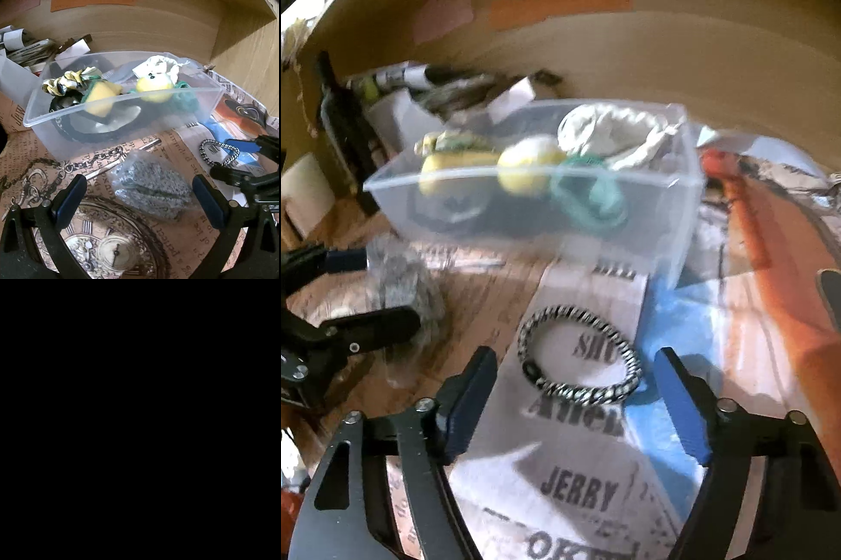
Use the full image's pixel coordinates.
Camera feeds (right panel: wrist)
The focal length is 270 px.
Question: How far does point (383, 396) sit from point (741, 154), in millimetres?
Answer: 445 mm.

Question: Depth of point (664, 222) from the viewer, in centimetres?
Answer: 12.7 cm.

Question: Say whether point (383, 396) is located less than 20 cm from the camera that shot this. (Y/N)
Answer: Y.

